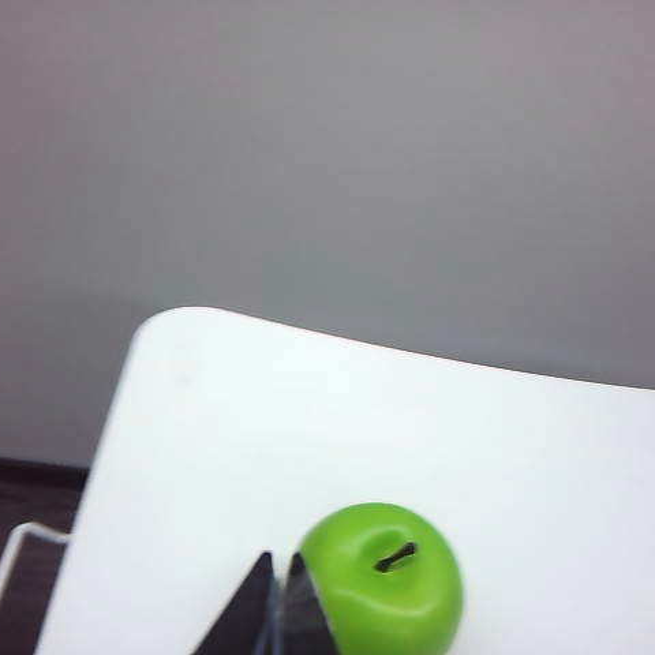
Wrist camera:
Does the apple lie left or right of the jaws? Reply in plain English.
My answer: right.
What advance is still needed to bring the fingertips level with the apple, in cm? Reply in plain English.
12.4 cm from the fingertips.
